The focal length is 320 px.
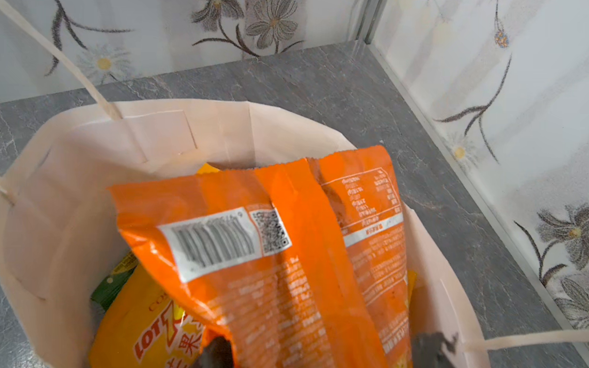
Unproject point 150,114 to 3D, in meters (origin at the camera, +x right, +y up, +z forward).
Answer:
(-0.075, 0.034, 0.171)

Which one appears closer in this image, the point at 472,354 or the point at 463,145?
the point at 472,354

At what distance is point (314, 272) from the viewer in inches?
4.39

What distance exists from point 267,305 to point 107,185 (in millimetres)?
140

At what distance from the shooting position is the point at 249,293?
9.9 cm

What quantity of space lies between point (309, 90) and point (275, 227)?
47.8 centimetres

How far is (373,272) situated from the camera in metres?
0.130

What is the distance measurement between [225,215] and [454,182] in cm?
50.1

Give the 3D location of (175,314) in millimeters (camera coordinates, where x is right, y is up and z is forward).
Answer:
(-60, -62, 167)

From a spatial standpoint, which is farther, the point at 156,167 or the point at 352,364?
the point at 156,167

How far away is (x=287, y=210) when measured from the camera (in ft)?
0.389

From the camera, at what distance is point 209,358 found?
8.9 centimetres

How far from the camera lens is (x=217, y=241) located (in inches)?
3.96

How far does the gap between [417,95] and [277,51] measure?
280mm

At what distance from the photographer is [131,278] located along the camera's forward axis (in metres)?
0.208

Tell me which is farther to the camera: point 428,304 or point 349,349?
point 428,304

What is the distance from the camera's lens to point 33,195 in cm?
15.5

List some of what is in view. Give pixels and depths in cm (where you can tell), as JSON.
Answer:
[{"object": "cord handle", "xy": [587, 336]}, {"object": "yellow packet", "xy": [129, 343], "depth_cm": 17.1}, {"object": "orange packet", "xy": [284, 254], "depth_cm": 11.2}]
